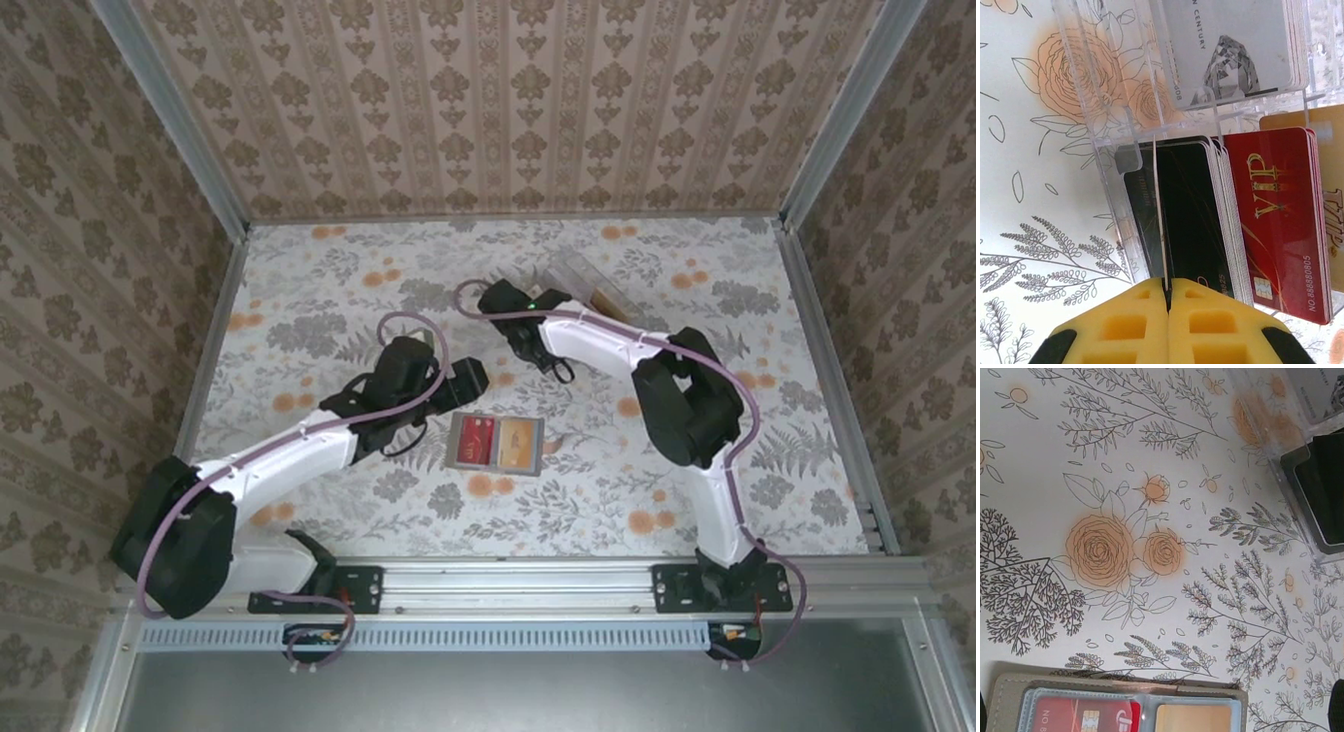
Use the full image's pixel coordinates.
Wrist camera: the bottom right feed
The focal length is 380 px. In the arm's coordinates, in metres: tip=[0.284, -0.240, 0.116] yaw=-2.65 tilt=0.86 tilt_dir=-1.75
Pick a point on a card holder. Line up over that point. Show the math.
Card holder: at (1015, 691)
Spot straight below the gripper: (1030, 671)
Offset right in the picture ≈ -0.007 m
Offset up in the picture ≈ -0.009 m
Picture right, in the arm's axes = (cos(yaw), sin(yaw)) = (cos(-2.65), sin(-2.65)) = (-0.882, -0.472)
Picture up, in the arm's axes = (-sin(yaw), cos(yaw)) = (0.472, -0.882)
Move = offset right × picture right + offset up × picture up = -0.007 × (-0.882, -0.472) + (-0.009) × (0.472, -0.882) = (0.002, 0.011) m
Goal = tip + move = (0.284, -0.240) + (0.002, 0.011) = (0.286, -0.229) m
Distance to move = √(0.002² + 0.011²) = 0.011 m
Lined up to begin with (within 0.02 m)? 0.011 < 0.02, so yes
